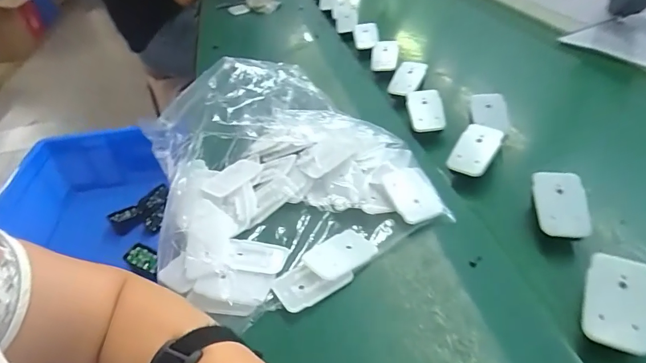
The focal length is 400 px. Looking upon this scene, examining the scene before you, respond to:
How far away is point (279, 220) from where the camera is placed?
17.39 inches

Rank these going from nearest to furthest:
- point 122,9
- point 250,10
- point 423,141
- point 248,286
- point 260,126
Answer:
1. point 248,286
2. point 260,126
3. point 423,141
4. point 250,10
5. point 122,9

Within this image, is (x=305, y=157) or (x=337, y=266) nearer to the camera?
(x=337, y=266)

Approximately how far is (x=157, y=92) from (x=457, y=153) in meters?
1.215

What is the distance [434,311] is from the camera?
331 mm

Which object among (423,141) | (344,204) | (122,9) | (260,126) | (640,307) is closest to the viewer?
(640,307)

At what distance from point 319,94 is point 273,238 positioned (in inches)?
8.15

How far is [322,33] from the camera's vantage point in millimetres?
818

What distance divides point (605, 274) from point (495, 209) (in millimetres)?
126

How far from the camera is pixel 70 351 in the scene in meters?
0.300

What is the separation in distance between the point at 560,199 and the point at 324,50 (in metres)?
0.542

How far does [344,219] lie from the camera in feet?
1.398

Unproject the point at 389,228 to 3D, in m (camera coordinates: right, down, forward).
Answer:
(0.067, 0.048, 0.409)

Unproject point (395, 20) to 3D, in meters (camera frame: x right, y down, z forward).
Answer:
(0.207, -0.458, 1.166)

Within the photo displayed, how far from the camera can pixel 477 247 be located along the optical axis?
381 mm

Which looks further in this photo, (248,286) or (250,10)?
(250,10)

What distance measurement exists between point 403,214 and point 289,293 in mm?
137

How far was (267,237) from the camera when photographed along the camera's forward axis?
1.377 feet

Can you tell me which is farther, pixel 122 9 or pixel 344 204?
pixel 122 9

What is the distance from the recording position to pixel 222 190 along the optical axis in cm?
44.8

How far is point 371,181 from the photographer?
1.440 feet

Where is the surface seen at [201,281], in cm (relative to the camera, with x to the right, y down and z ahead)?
(-11.2, 9.2, 37.1)

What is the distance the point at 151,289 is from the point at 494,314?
0.277m
